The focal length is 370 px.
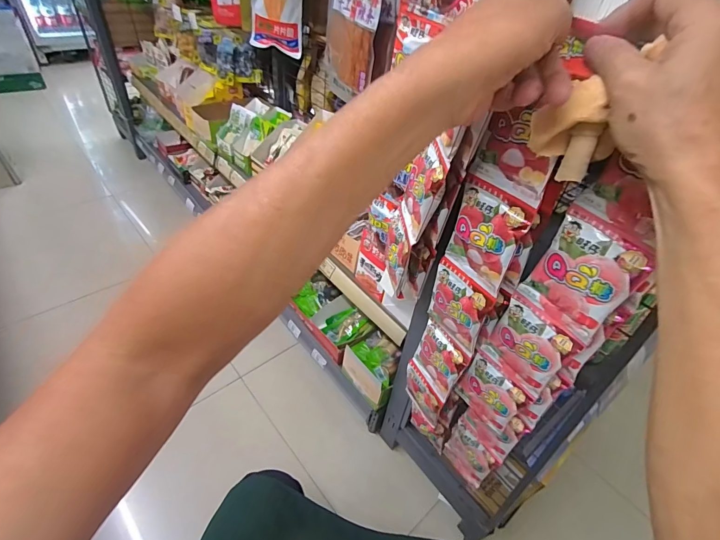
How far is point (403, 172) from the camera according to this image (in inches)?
20.01

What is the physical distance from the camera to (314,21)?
42.43 inches

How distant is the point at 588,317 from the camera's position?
37.0 centimetres

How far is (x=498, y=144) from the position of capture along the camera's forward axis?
0.375 m

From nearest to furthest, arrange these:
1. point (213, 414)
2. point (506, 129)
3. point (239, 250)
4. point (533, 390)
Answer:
point (239, 250)
point (506, 129)
point (533, 390)
point (213, 414)

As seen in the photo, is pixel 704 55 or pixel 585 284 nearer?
pixel 704 55

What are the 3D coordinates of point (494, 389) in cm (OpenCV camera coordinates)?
(18.5, 16.5, 50.8)

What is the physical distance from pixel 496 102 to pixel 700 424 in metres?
0.233

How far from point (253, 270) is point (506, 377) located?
0.403 meters

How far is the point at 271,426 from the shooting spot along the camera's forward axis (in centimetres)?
100.4

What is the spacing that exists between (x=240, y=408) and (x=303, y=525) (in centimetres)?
45.0

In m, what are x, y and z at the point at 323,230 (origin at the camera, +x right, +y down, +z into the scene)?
(-0.022, -0.024, 0.226)

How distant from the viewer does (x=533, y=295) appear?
42.0 cm

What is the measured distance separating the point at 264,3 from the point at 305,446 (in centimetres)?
114.9

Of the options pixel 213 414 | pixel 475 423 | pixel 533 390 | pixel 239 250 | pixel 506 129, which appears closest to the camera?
pixel 239 250

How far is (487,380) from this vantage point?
0.513 m

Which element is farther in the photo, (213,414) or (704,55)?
(213,414)

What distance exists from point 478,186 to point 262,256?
285 mm

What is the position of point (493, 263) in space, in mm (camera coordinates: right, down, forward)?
(146, -7, 409)

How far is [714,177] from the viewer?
219 millimetres

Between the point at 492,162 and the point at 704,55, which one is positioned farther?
the point at 492,162

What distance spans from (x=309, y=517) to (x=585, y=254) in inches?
24.53

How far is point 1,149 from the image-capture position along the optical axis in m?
1.586
